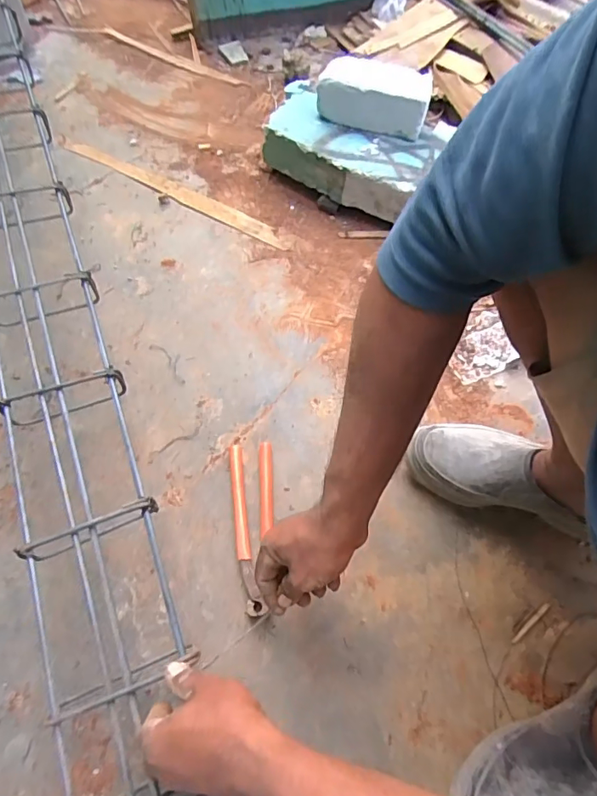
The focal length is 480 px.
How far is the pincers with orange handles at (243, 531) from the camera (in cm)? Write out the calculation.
Opposite edges: (239, 445), (250, 618)
Physical size ~ 22.7 cm
Size in the image = sqrt((250 - 239)**2 + (618 - 445)**2) = 173 px
Depth = focal length * physical size / size in the image = 480 * 22.7 / 173 = 63.0 cm
